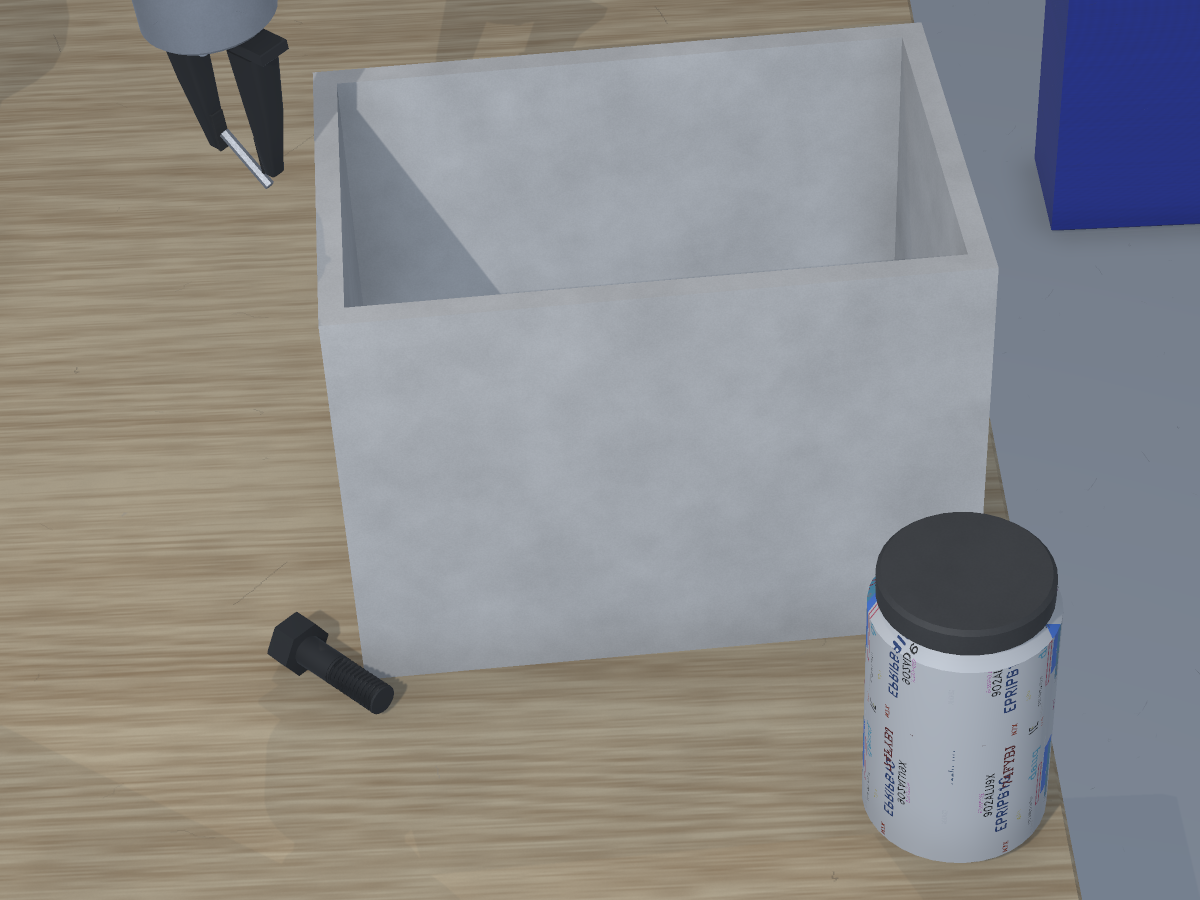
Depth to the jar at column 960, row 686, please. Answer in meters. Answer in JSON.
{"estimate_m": 1.23}

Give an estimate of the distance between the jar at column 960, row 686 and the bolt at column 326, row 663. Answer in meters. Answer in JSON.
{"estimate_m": 0.33}

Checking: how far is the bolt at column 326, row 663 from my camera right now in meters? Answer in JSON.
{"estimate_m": 1.39}

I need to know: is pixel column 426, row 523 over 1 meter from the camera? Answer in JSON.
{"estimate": true}

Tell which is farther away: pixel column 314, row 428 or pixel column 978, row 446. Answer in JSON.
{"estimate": "pixel column 314, row 428"}

